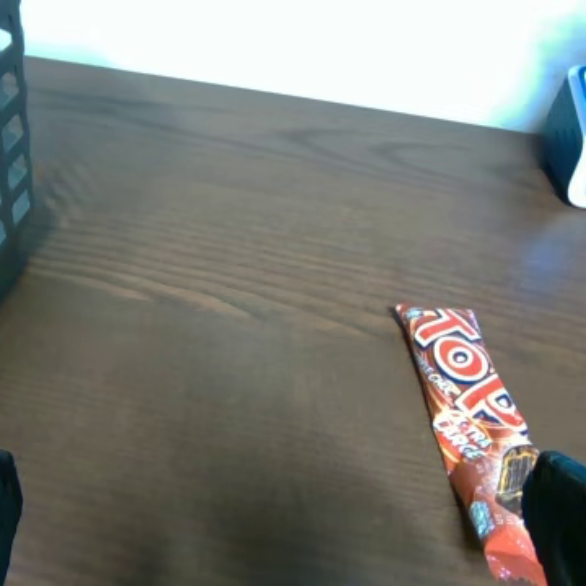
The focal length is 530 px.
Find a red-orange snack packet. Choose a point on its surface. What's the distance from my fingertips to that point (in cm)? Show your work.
Where the fingertips would meet: at (260, 481), depth ≈ 9.5 cm
Red-orange snack packet: at (489, 454), depth ≈ 24.4 cm
Ahead = object depth - fingertip depth = 24.4 - 9.5 = 14.9 cm
Right of the fingertips ≈ 10.4 cm
Down from the fingertips ≈ 4.1 cm
Straight-line distance = √(ahead² + right² + down²) = √(14.9² + 10.4² + 4.1²) = 18.6 cm
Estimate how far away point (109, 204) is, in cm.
39.2
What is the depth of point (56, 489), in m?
0.232
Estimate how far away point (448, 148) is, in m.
0.528
